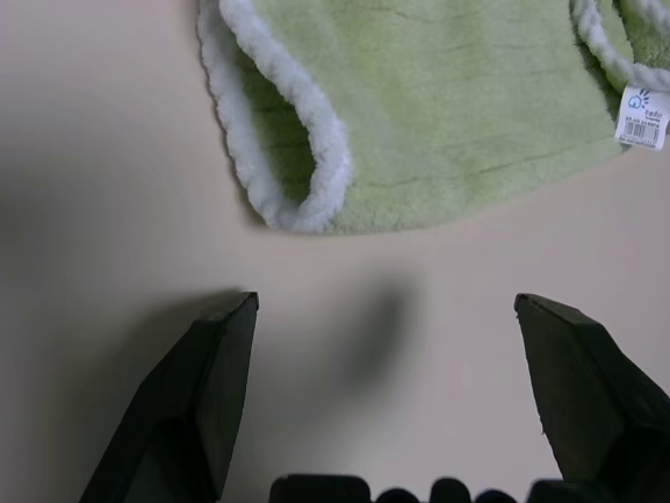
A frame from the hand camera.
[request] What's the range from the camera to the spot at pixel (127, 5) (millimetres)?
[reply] 127 millimetres.
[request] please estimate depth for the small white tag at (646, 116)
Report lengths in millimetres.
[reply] 181 millimetres.
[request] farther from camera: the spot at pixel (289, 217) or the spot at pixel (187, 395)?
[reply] The spot at pixel (289, 217).
